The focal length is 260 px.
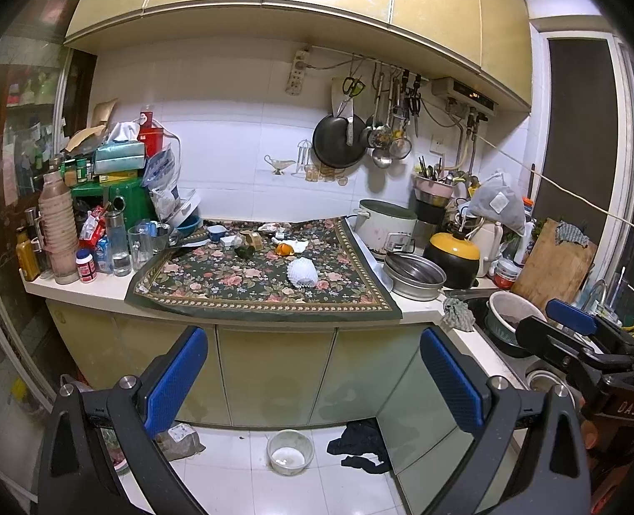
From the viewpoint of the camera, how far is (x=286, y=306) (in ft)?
2.09

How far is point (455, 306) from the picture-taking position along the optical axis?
0.68 metres

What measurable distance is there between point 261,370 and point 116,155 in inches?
34.10

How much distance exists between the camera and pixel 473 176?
106.9 centimetres

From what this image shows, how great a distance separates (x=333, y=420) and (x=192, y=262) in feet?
2.90

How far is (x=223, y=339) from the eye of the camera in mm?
637

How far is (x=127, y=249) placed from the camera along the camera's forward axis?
60.8 cm

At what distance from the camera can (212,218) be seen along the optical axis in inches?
40.66

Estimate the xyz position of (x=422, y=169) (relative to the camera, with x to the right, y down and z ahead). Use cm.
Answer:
(43.7, -36.3, 94.3)

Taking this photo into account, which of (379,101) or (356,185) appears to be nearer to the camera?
(379,101)

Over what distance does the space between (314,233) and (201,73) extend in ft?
2.78

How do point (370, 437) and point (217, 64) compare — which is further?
point (370, 437)

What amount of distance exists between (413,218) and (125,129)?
3.724ft

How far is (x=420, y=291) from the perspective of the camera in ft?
2.40

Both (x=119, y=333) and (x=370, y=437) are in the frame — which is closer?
(x=119, y=333)

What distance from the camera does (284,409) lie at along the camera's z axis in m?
0.86

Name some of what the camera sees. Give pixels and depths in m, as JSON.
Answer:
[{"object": "cabinets", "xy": [271, 370], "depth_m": 0.726}, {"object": "orange peel", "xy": [285, 249], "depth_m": 0.881}, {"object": "pot", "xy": [450, 253], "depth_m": 0.841}, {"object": "white netted foam sleeve", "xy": [301, 271], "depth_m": 0.723}, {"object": "dark green cloth", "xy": [238, 287], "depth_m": 0.672}, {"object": "wall tiles", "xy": [229, 153], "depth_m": 0.919}]

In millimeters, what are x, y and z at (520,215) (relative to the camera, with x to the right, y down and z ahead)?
(842, -170, 794)
